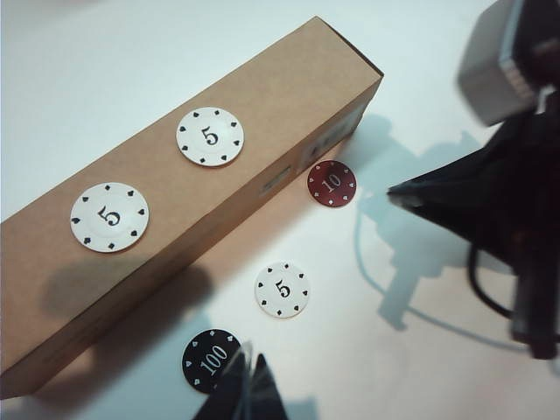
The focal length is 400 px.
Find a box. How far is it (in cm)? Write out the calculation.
Pixel: (298, 98)
Edge pixels: (118, 146), (204, 250)
Size in the image = √((204 - 118)² + (250 - 146)²) = 135 px
Physical size ≈ 8.4 cm
Depth = focal length × physical size / size in the image = 400 × 8.4 / 135 = 24.9 cm
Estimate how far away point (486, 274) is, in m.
0.304
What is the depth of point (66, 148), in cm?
28.9
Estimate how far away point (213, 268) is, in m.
0.277
